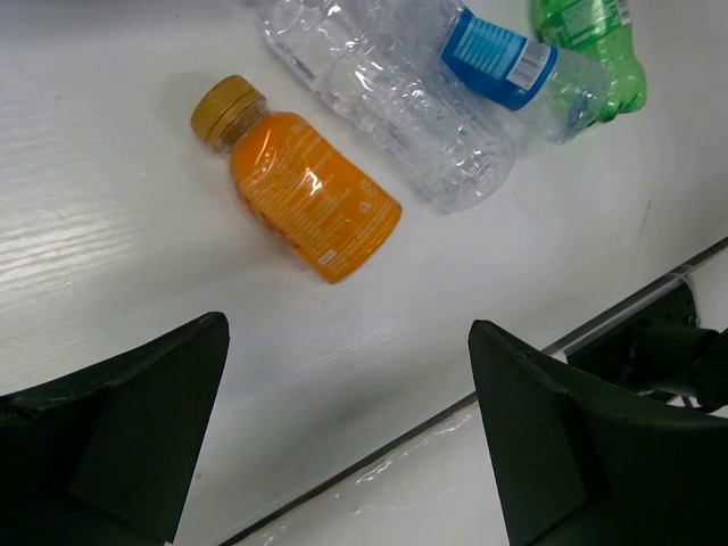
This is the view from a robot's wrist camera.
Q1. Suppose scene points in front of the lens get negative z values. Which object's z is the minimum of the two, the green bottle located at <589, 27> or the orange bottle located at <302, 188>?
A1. The green bottle.

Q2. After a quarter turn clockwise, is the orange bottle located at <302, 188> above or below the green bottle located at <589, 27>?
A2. Above.

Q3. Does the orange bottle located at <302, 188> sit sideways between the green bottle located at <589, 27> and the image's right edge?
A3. No.

